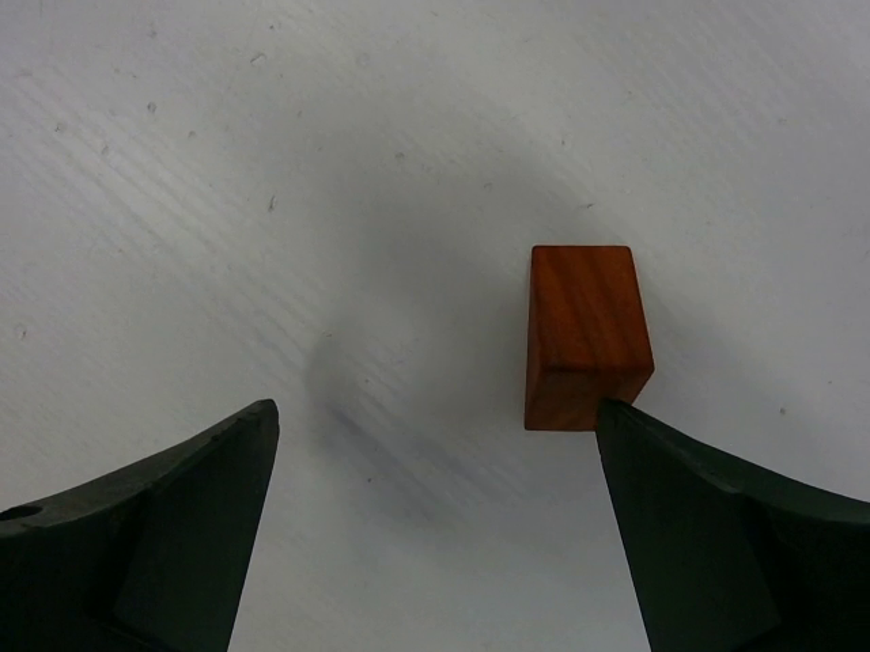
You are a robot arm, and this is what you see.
To be level with the dark reddish-brown block, the gripper must still advance 0.7 centimetres.
